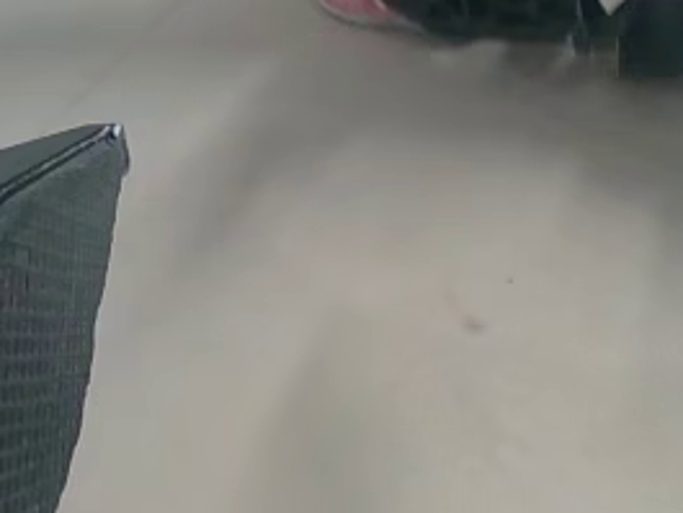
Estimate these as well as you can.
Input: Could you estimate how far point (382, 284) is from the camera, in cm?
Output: 23.8
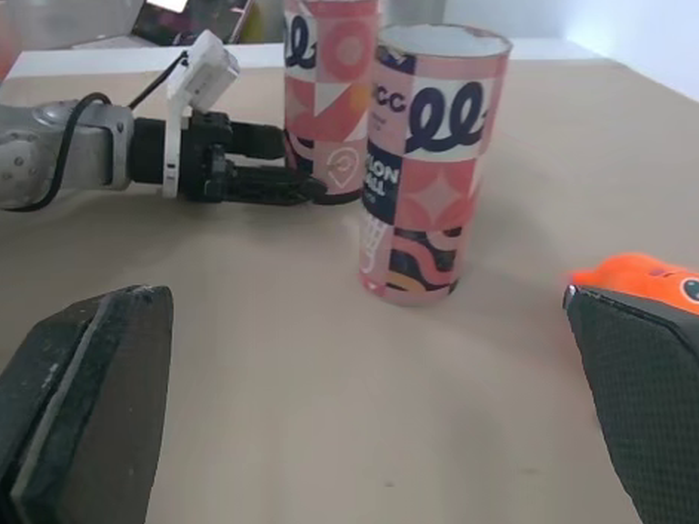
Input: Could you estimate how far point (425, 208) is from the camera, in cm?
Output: 31.5
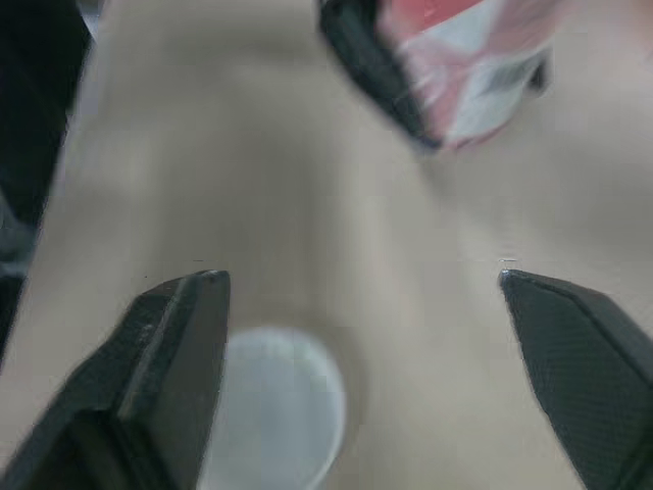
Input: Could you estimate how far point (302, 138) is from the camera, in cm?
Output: 23.7
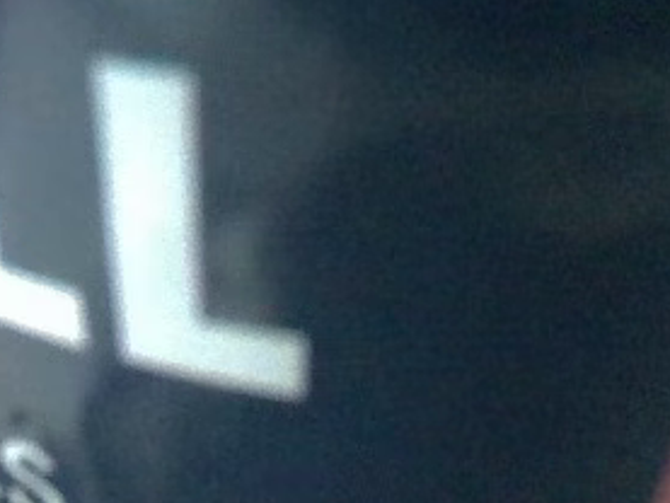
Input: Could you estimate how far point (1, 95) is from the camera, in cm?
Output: 5.1
